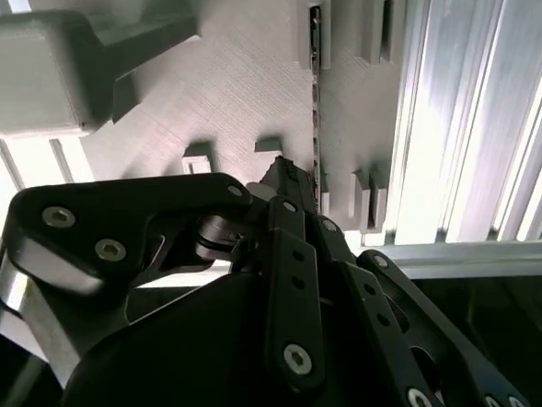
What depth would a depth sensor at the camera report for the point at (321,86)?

Somewhere near 22 centimetres.

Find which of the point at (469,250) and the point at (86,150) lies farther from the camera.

The point at (469,250), I'd say.

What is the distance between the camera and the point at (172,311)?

I'd estimate 7 centimetres.

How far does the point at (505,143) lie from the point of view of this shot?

I'd estimate 24 centimetres.

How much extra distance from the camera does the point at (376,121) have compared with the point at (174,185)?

Depth difference is 13 centimetres.

